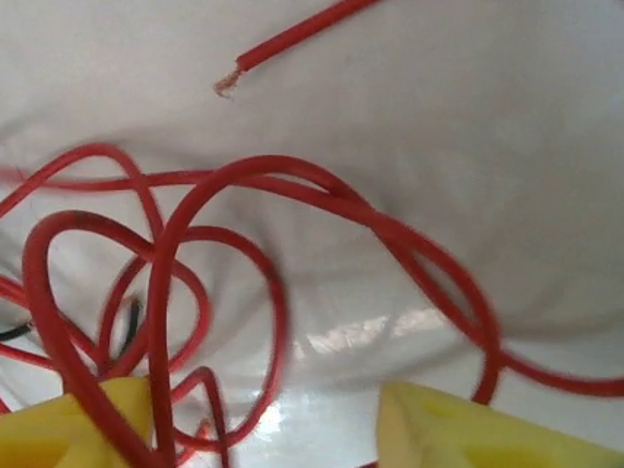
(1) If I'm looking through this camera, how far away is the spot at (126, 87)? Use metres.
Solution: About 0.127 metres.
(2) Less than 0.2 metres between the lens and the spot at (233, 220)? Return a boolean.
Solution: True
